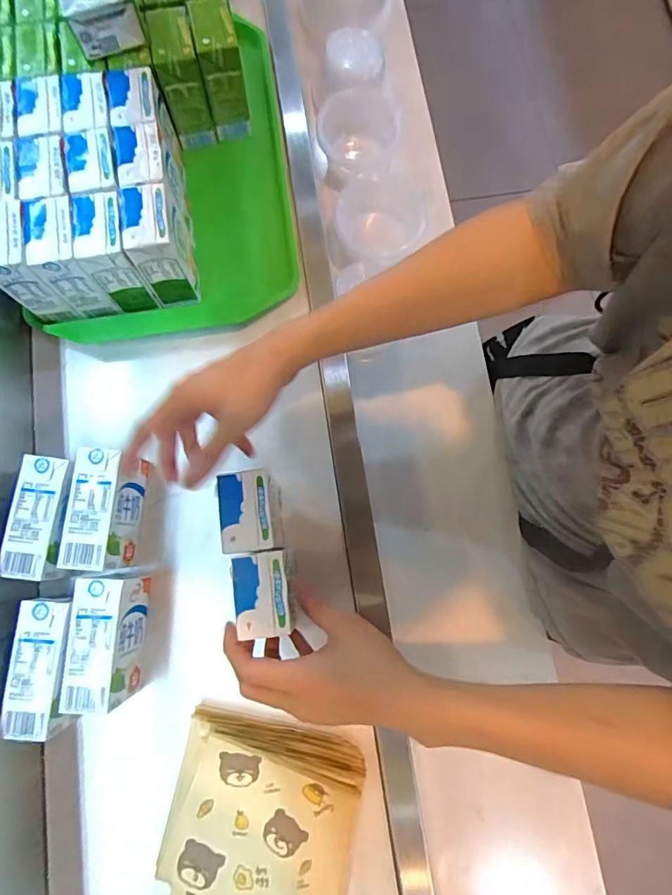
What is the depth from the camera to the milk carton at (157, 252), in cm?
47.7
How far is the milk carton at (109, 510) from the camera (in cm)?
45.5
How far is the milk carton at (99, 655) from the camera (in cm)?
43.6
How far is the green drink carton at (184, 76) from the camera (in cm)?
51.7
